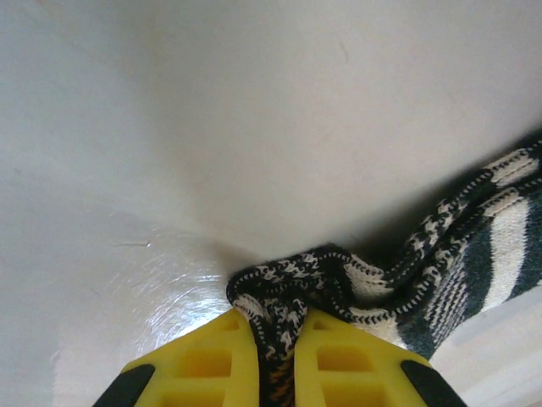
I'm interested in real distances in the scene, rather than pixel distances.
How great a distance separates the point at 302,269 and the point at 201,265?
25 mm

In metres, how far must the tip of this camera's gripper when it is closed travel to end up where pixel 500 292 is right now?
0.079

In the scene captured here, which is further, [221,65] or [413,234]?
[413,234]

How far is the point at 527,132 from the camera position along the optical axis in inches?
3.01

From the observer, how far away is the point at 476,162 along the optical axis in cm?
7.9

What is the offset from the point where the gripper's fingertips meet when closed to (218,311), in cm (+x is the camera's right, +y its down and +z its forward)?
(-1.7, -0.3, 0.3)

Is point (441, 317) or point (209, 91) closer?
point (209, 91)

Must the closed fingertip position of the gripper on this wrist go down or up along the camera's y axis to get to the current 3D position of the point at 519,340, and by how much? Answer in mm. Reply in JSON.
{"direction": "down", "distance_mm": 52}

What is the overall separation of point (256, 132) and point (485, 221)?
70mm

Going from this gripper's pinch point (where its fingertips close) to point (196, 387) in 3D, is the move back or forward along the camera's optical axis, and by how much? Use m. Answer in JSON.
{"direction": "back", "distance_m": 0.035}

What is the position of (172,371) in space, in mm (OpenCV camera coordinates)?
(-19, 32, 62)

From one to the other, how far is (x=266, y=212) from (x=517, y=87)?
5.7 cm

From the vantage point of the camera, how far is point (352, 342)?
0.072 meters

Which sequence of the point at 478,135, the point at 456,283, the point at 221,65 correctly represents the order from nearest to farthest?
1. the point at 221,65
2. the point at 478,135
3. the point at 456,283

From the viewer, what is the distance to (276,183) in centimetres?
6.8

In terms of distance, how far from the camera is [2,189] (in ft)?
0.177

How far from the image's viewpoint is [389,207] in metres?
0.082

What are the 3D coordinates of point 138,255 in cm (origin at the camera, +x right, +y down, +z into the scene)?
(-2.9, 1.1, 7.2)

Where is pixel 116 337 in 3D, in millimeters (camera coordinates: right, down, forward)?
(-43, 38, 93)

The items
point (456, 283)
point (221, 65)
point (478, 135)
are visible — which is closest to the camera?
point (221, 65)

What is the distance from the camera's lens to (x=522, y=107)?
0.071 metres

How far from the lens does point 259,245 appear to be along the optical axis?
0.263ft

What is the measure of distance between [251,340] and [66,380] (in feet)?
0.229

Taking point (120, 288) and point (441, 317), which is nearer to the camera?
point (120, 288)

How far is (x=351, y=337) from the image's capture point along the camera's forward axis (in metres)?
0.073

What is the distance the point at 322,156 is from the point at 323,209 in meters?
0.016

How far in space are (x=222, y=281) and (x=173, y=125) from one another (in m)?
0.047
